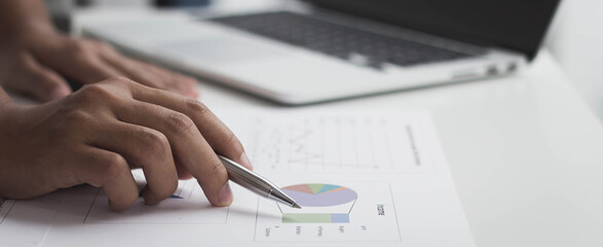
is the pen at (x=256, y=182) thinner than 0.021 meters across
yes
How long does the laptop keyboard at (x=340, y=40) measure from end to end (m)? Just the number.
0.235
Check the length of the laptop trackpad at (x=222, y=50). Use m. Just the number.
0.107
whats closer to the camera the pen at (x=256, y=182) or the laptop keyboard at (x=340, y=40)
pen
